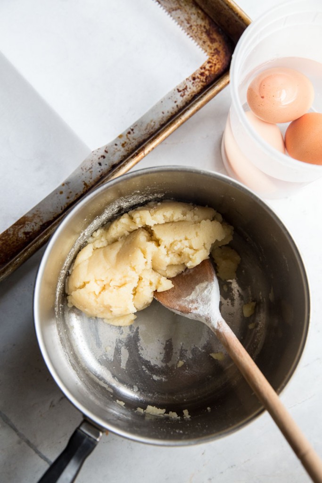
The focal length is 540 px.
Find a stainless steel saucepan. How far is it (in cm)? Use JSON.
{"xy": [164, 336], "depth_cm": 47.0}
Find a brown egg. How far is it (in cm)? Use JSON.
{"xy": [280, 95], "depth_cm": 42.0}
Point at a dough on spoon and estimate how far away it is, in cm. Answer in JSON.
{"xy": [142, 257], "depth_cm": 42.8}
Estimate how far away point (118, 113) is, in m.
0.454
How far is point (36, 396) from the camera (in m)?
0.470
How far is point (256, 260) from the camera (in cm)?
46.7
